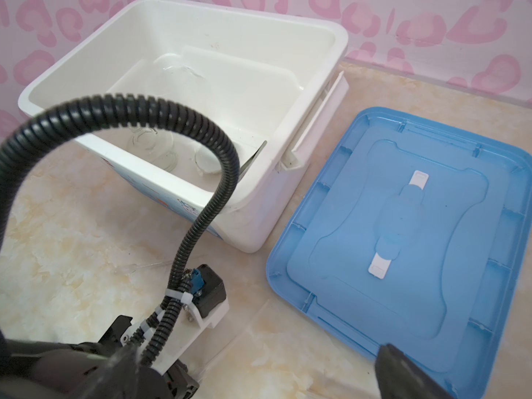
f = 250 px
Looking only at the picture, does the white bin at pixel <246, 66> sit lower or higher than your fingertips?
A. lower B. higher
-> B
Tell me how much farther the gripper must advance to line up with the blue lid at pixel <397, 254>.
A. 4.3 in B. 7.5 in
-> B
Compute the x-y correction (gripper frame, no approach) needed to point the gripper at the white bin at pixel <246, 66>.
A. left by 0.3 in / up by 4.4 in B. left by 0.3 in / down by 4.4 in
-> A
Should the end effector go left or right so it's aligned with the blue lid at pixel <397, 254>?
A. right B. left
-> A
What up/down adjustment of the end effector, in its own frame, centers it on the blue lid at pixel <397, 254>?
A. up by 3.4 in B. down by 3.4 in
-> B
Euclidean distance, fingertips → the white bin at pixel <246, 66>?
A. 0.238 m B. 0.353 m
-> B
